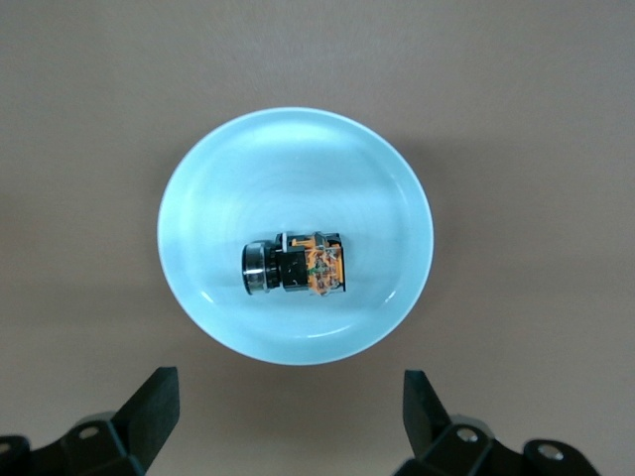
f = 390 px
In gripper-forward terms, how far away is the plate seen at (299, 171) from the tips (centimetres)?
about 11 cm
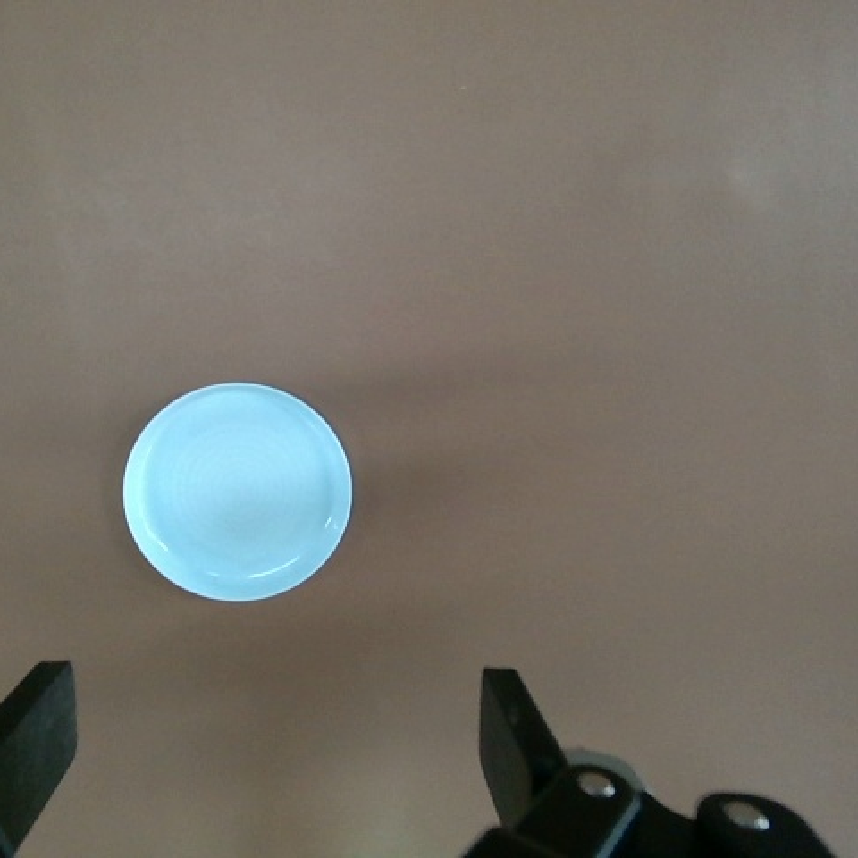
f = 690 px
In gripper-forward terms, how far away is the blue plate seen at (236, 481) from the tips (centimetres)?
about 42 cm
